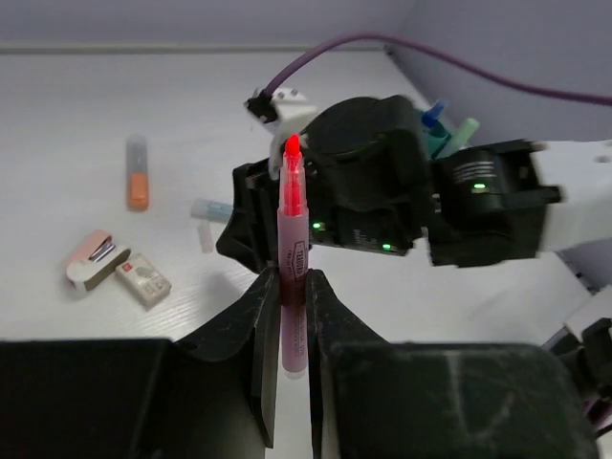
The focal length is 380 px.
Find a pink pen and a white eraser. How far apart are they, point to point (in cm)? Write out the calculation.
Pink pen: pixel (292, 214), depth ≈ 12.4 cm
White eraser: pixel (143, 279), depth ≈ 39.6 cm
Gap across the image ≈ 17.8 cm
Depth gap = 39.6 - 12.4 = 27.2 cm
Straight-line distance = sqrt(gap across the image^2 + depth gap^2) = sqrt(17.8^2 + 27.2^2) = 32.5 cm
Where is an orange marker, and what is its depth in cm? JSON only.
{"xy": [137, 166], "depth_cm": 47.7}
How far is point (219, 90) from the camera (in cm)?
62.4
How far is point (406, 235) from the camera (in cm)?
27.7
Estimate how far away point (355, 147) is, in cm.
21.8
